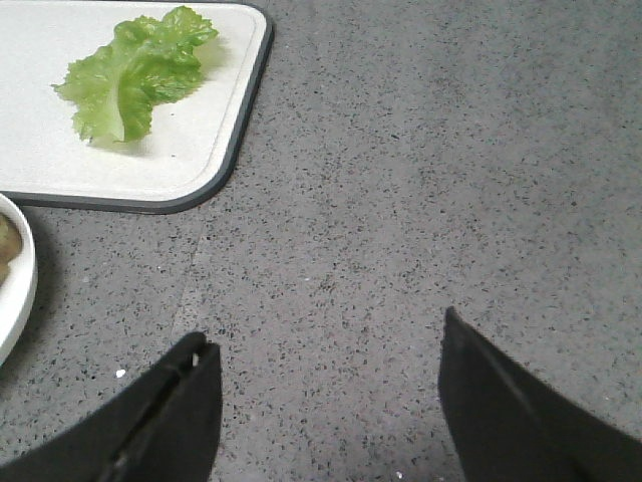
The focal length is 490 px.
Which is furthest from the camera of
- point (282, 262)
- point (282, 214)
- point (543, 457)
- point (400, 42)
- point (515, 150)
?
point (400, 42)

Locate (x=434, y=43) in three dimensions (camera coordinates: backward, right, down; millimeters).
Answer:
(-429, 101, -160)

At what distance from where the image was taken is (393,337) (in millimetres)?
271

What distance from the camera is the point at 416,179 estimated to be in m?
0.338

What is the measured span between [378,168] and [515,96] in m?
0.129

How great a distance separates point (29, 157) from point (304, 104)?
0.206 m

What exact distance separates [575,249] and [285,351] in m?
0.183

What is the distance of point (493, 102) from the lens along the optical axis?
1.246 ft

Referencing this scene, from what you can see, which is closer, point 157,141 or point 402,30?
point 157,141

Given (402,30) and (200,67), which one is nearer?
(200,67)

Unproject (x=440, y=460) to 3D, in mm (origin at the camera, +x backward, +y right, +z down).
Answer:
(-234, 58, 108)

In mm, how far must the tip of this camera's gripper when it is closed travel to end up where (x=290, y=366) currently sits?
155

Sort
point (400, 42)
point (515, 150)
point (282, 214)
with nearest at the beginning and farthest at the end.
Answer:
point (282, 214) → point (515, 150) → point (400, 42)

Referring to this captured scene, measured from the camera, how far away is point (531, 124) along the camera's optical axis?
1.195 feet

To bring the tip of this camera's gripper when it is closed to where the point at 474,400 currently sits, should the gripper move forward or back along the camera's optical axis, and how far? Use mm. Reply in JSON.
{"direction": "back", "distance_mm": 24}

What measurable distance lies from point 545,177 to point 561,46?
0.153 metres

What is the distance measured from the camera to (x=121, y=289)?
298 millimetres

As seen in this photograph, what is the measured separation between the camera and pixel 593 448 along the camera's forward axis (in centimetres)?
6.5

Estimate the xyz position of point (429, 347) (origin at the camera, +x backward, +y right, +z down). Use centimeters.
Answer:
(-26.7, 6.0, 6.4)

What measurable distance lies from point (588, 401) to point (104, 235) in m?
0.294

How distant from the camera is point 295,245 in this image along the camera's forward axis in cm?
31.1

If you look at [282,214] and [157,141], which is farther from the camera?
[157,141]

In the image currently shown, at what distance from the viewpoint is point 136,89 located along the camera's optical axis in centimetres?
38.1

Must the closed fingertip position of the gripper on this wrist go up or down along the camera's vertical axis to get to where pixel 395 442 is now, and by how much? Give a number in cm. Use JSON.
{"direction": "down", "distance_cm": 7.1}

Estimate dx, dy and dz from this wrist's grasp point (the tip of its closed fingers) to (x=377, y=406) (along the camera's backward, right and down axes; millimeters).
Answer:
(-134, 27, 57)

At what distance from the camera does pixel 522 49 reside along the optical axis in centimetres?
41.8

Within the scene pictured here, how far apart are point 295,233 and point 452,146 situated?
5.24 inches
